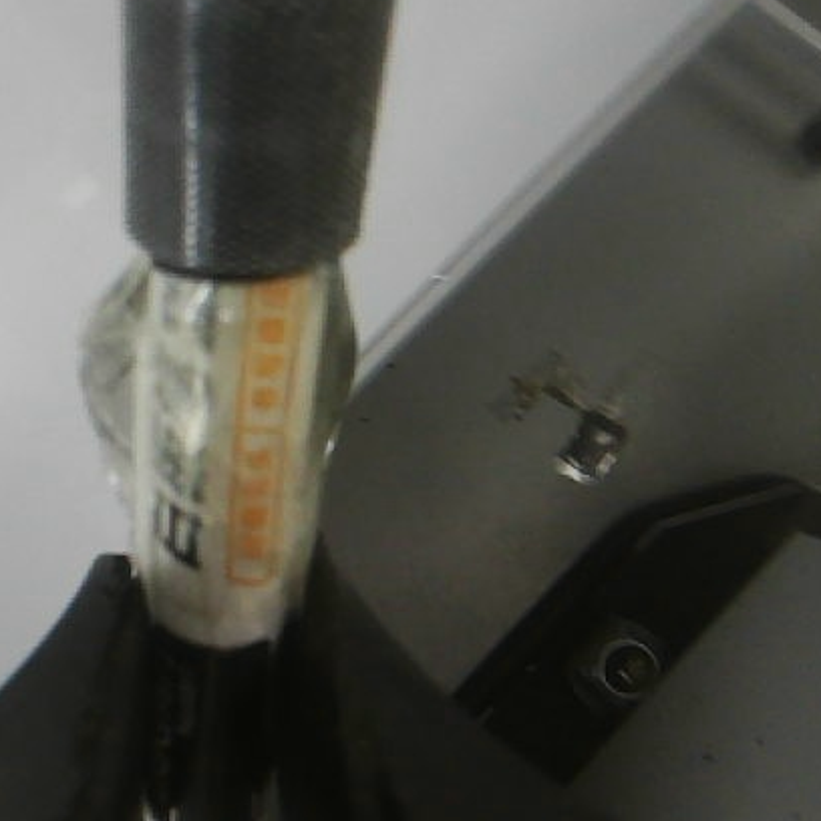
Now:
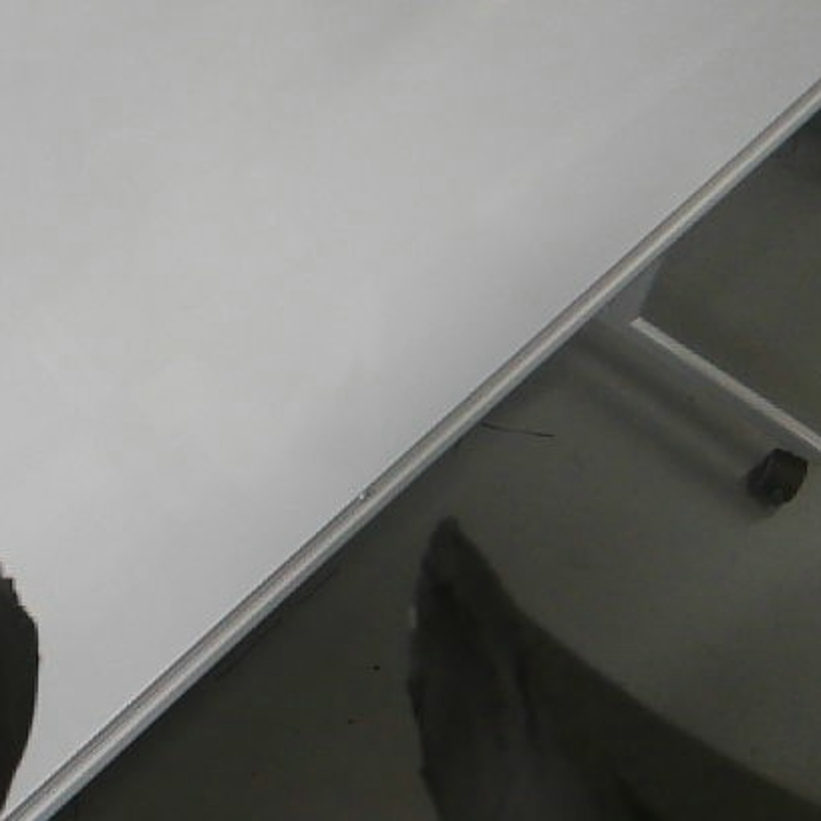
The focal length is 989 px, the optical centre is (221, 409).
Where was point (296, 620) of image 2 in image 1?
hidden
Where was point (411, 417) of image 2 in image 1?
[491, 172]
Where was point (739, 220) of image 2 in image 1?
out of view
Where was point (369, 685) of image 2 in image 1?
[384, 389]
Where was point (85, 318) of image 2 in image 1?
[85, 118]
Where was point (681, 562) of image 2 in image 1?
[714, 231]
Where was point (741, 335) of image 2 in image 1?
out of view
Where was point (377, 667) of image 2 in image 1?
[392, 369]
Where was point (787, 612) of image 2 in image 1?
out of view
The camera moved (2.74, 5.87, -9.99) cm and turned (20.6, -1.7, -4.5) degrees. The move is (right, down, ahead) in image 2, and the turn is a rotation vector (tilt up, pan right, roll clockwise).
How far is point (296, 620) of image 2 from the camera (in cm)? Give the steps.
Same point in image 1: hidden, so can't triangulate
Estimated depth: about 107.9 cm
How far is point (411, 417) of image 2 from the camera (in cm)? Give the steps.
Same point in image 1: (491, 172)
Lens distortion: small
Without the rotation = (491, 172) rotated by (-20.6, 1.7, 4.5) degrees = (522, 555)
Disparity in y = 555 - 417 = 138 px
Pixels from centre = 555 - 409 = 146 px
Depth = (focal length * move down - pixels from centre * move ahead) / disparity = (989 * 5.87 - 146 * (-9.99)) / 138 = (5805.43 - (-1458.54)) / 138 = 7263.97 / 138 = 52.6 cm
